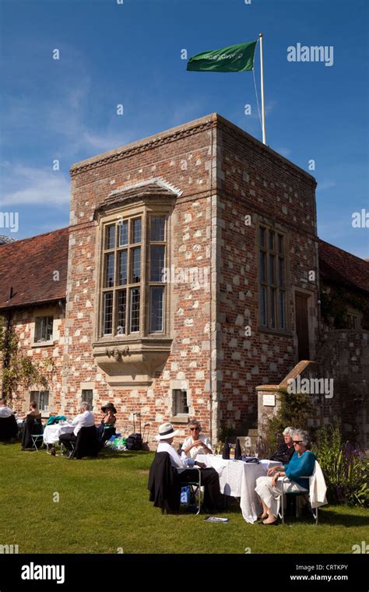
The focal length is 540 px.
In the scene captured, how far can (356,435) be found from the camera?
15094 millimetres

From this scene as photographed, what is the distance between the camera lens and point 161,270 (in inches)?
585

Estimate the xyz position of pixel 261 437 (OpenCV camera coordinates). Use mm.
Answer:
(1814, 3309, 12531)

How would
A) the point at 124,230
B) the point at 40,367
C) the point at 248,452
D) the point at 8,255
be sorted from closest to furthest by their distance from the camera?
the point at 248,452
the point at 124,230
the point at 40,367
the point at 8,255

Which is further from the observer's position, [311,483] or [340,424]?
[340,424]

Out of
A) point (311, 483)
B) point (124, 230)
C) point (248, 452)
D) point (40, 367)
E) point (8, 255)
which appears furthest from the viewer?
point (8, 255)

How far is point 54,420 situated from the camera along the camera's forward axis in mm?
15195

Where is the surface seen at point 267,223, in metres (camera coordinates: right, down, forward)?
(2.46, -2.14, 15.90)

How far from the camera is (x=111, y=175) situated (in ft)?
54.7

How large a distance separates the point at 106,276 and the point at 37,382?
5140 millimetres

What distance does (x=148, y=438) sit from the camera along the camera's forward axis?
1434 cm

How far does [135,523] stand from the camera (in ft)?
24.8

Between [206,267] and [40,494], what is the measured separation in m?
6.92

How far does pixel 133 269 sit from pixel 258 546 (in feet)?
31.7

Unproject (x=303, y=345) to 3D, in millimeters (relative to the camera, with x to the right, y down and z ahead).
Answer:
(3790, 1568, 16969)

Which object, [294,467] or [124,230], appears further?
[124,230]

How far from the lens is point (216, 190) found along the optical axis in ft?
46.1

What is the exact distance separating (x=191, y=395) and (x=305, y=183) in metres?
8.59

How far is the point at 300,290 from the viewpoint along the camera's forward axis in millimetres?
16953

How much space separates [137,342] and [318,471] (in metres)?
7.35

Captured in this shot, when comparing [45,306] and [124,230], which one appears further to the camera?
[45,306]

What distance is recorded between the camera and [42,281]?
20.0 meters

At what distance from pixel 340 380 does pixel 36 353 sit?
10.2 m
